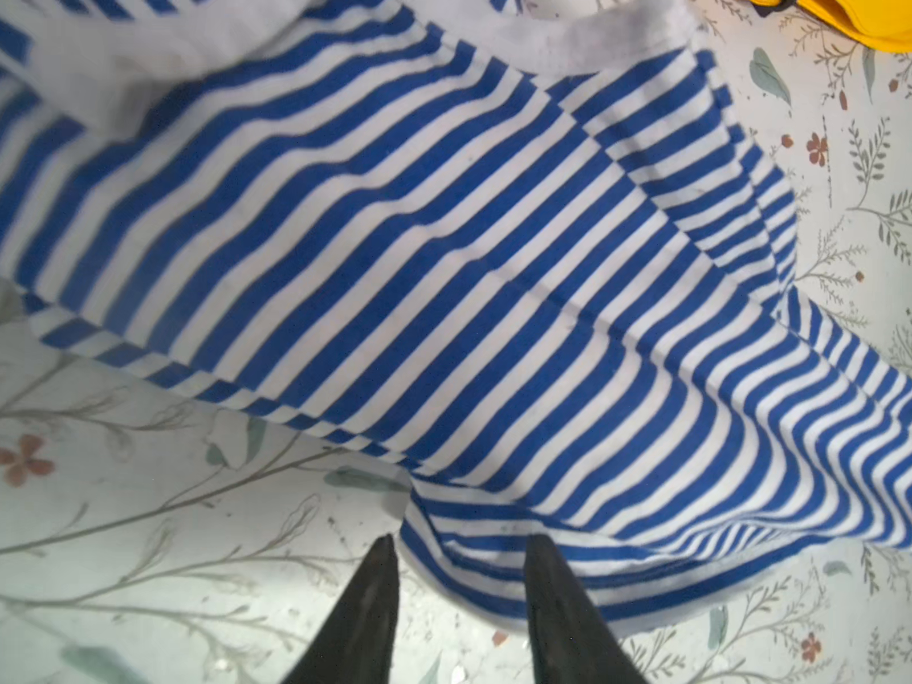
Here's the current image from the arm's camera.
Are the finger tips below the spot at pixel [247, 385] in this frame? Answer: yes
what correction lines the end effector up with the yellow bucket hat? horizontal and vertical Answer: 21.0 cm to the right; 13.3 cm up
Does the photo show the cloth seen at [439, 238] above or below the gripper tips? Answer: above
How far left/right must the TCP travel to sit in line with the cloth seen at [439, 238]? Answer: 1.0 cm to the left
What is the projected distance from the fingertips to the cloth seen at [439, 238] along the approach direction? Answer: 4.3 cm
